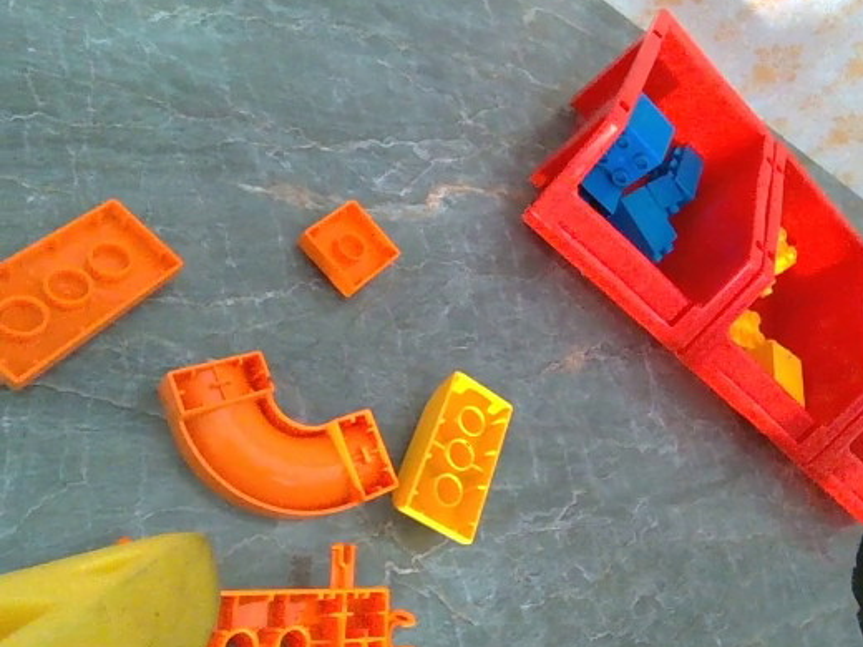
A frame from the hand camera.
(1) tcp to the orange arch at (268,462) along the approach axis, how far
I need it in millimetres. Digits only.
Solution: 112
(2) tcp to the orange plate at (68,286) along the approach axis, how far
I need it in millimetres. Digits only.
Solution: 121
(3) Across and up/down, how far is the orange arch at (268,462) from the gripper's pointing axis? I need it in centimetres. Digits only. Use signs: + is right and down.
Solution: (-9.2, 7.0)
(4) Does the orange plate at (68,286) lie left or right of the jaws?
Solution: left
